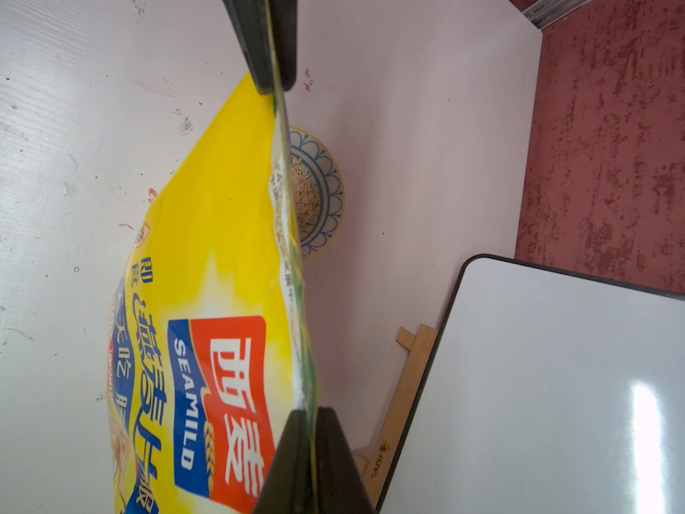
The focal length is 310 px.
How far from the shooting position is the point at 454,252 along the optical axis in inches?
18.93

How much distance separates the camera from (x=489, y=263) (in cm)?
40.0

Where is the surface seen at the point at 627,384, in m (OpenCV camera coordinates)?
(0.249, 0.105, 0.305)

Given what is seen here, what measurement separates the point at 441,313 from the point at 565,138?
35.6cm

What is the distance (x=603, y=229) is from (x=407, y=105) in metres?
0.326

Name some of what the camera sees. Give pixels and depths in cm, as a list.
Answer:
- pouch (216,267): 12.6 cm
- table (18,172): 22.0 cm
- breakfast bowl (332,191): 31.9 cm
- slipped grip could scatter oats (304,196): 31.6 cm

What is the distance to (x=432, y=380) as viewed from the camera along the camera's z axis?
0.372 m

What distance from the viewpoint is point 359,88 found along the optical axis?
393mm

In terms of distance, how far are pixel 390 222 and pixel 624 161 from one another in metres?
0.350

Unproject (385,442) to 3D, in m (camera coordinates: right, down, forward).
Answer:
(0.045, 0.188, 0.346)

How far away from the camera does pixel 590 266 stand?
1.588 ft

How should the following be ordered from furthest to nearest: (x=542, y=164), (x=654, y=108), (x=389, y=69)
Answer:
(x=542, y=164) > (x=654, y=108) > (x=389, y=69)

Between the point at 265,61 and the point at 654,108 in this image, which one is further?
the point at 654,108

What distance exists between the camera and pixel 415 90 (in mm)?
443

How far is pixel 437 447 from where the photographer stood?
0.343 m

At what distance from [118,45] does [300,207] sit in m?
0.216

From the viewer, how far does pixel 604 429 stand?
29.8cm

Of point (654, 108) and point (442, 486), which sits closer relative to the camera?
point (442, 486)
